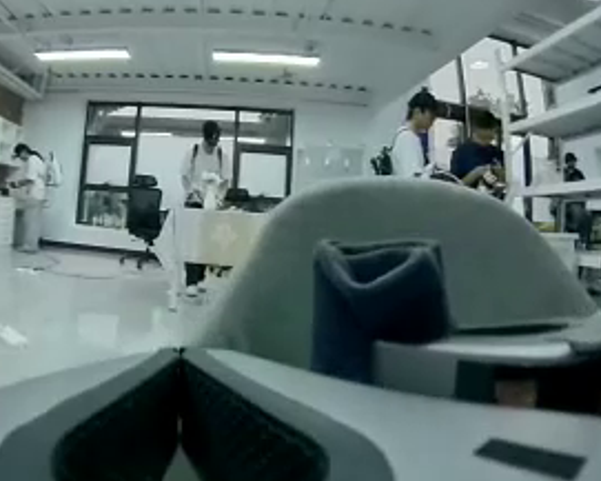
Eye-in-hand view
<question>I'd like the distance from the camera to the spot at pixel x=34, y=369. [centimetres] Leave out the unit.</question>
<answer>113.2</answer>
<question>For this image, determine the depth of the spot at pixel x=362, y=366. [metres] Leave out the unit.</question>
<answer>0.176</answer>
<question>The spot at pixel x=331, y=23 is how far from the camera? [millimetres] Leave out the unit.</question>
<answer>3287</answer>
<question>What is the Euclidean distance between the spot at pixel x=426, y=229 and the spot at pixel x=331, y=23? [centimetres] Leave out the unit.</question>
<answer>376.7</answer>
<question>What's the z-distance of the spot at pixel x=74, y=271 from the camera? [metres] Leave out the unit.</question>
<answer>2.993</answer>
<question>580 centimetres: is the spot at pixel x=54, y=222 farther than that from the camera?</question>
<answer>no</answer>
